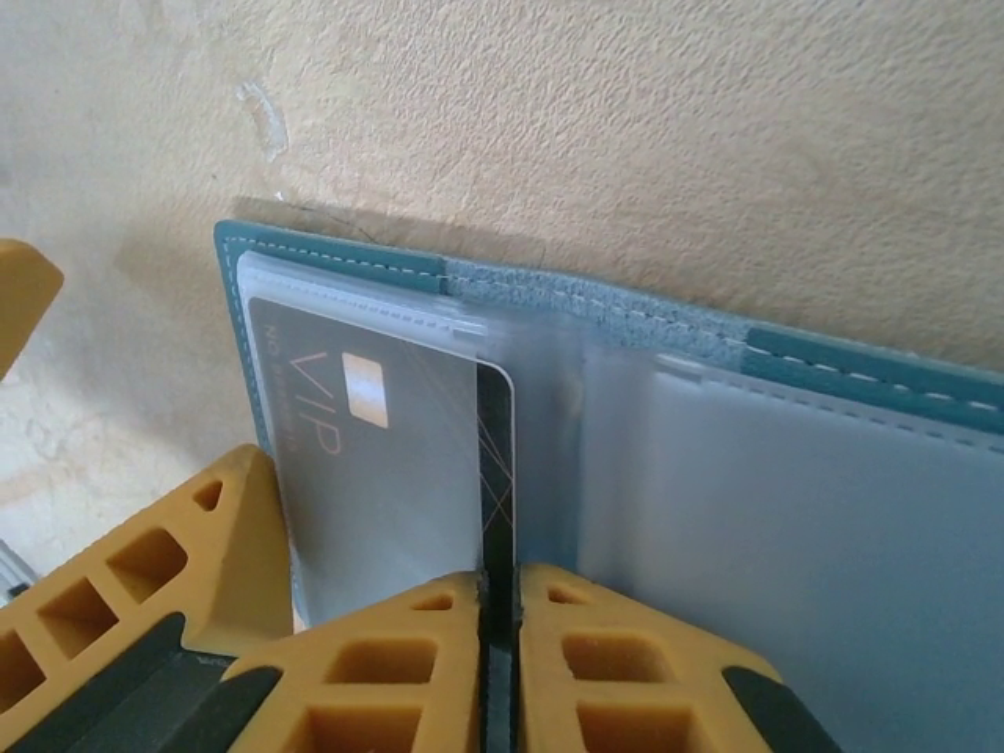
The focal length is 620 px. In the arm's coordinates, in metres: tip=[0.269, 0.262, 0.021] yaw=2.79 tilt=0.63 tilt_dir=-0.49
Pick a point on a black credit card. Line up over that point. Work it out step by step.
Black credit card: at (499, 472)
Going straight down, the gripper lands at: (543, 556)
Gap right in the picture ≈ 0.000 m
Gap up in the picture ≈ 0.021 m
Picture right, in the arm's axes = (cos(yaw), sin(yaw)) = (cos(2.79), sin(2.79)) = (-0.939, 0.344)
Picture up, in the arm's axes = (-sin(yaw), cos(yaw)) = (-0.344, -0.939)
Move = gap right × picture right + gap up × picture up = 0.000 × (-0.939, 0.344) + 0.021 × (-0.344, -0.939) = (-0.007, -0.020) m
New position = tip + move = (0.269, 0.262) + (-0.007, -0.020) = (0.262, 0.242) m
Distance to move = √((-0.007)² + (-0.020)²) = 0.021 m
Lined up already (within 0.02 m)? 0.021 ≥ 0.02, so no
